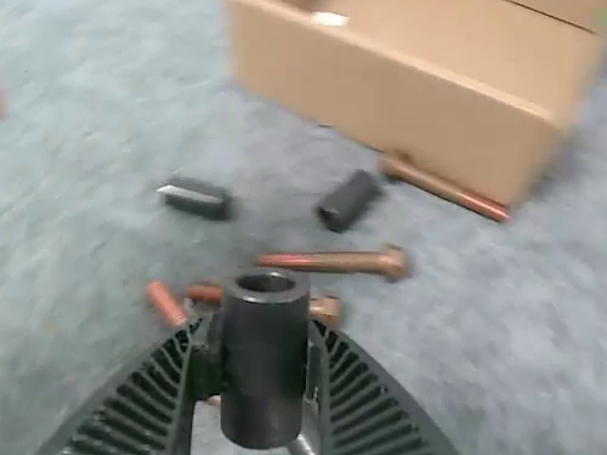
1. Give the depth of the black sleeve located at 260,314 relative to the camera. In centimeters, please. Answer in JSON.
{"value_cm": 11}
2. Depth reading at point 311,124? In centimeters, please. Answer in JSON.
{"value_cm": 34}
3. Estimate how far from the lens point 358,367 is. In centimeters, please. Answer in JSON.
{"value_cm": 11}
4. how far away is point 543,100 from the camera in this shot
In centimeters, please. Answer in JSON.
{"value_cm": 35}
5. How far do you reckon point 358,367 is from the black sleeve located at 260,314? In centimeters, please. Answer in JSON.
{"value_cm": 2}
